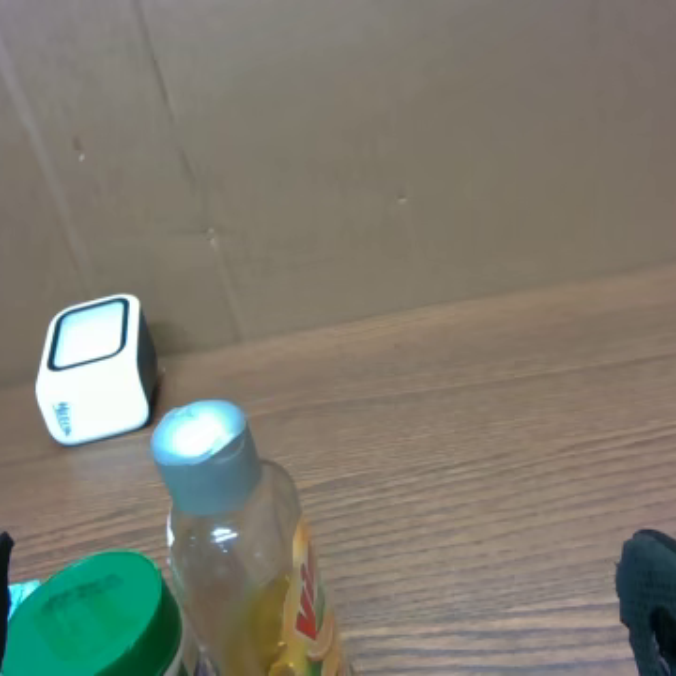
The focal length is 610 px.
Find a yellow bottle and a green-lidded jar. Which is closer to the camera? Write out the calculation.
Yellow bottle: pixel (237, 547), depth ≈ 19.2 cm
Green-lidded jar: pixel (92, 611), depth ≈ 24.0 cm
Depths: 19.2 < 24.0
Closer: yellow bottle
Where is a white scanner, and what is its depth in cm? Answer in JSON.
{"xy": [92, 368], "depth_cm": 52.0}
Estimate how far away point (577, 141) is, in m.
0.551
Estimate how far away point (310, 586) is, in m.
0.212
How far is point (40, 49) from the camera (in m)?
0.548
